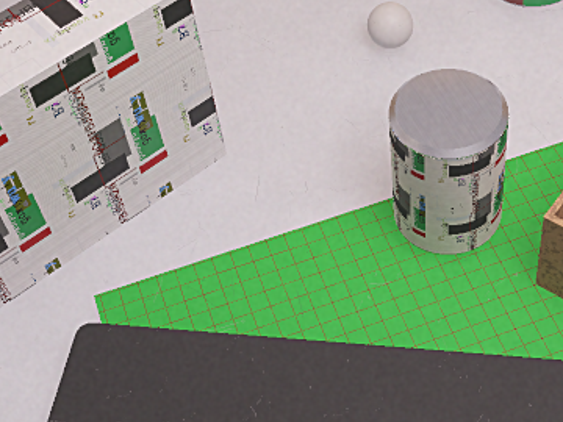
[INFO] the ball at (390, 25) depth value: 85.5 cm.
[INFO] distance between the ball at (390, 25) and the point at (64, 255): 29.1 cm.
[INFO] camera-to-point at (429, 85) distance: 70.4 cm.
[INFO] the point at (310, 235) depth value: 78.1 cm.
